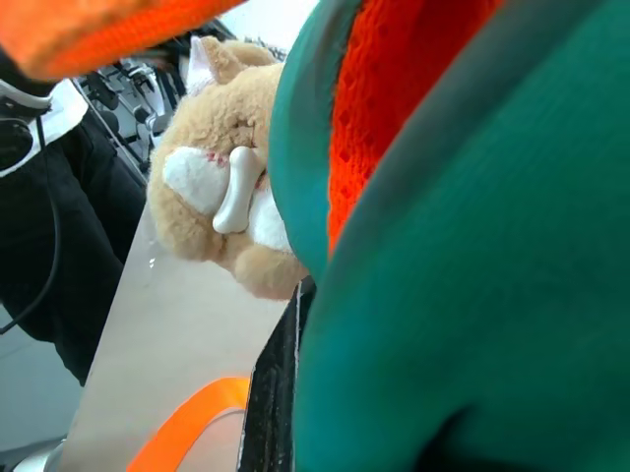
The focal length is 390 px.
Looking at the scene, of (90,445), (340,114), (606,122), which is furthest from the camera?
(90,445)

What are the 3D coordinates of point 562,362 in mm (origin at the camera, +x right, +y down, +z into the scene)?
(33, 17, 50)

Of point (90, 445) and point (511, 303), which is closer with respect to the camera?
point (511, 303)

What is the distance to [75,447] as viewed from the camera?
278 millimetres

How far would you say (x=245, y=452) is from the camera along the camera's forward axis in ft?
0.20

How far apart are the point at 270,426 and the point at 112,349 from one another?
33.6cm

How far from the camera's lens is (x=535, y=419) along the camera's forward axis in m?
0.05

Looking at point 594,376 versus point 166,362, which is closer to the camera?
point 594,376

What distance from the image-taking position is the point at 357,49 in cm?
6.2

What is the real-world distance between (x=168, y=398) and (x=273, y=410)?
0.27 m

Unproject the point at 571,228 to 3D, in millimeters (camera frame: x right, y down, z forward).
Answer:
(30, -1, 44)

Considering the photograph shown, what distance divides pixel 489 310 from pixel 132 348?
1.169ft

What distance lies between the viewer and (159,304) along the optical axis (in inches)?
15.08

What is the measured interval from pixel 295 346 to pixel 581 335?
4.4cm

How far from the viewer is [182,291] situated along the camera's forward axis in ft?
1.29

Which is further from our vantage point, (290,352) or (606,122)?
(290,352)

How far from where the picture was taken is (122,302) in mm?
393

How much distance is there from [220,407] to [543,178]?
286 millimetres

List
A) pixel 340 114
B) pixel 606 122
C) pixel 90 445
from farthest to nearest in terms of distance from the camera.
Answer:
pixel 90 445 → pixel 340 114 → pixel 606 122

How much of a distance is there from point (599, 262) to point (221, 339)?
321 mm

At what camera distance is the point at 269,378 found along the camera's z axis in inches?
2.72

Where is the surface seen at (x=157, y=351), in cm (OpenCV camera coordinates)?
(-13.2, 10.1, 33.5)

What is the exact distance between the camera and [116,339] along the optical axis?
0.35 metres
